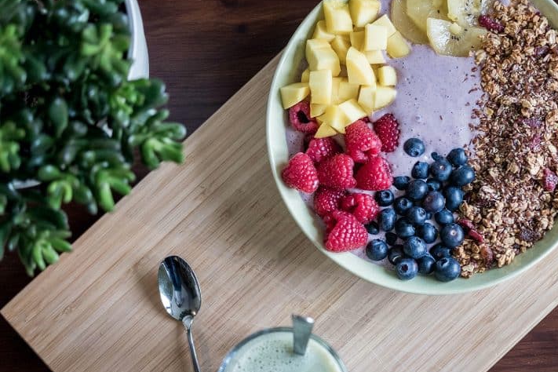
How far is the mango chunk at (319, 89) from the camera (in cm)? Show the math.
Opposite edges: (321, 69), (321, 105)
Real span ≈ 2.4 cm
Span in pixels = 105 - 69 = 36 px
Focal length ≈ 1160 px
Distance = focal length × real span / span in pixels = 1160 × 2.4 / 36 = 77.3 cm
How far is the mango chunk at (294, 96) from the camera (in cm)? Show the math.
Opposite edges: (280, 99), (309, 90)
Real span ≈ 2.1 cm
Span in pixels = √((309 - 280)² + (99 - 90)²) = 30 px
Distance = focal length × real span / span in pixels = 1160 × 2.1 / 30 = 81.2 cm
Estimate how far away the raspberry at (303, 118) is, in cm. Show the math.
Opposite edges: (299, 102), (312, 133)
Real span ≈ 2.3 cm
Span in pixels = √((312 - 299)² + (133 - 102)²) = 34 px
Distance = focal length × real span / span in pixels = 1160 × 2.3 / 34 = 78.5 cm
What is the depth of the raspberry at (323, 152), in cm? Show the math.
Opposite edges: (304, 150), (341, 150)
Real span ≈ 2.5 cm
Span in pixels = 341 - 304 = 37 px
Distance = focal length × real span / span in pixels = 1160 × 2.5 / 37 = 78.4 cm
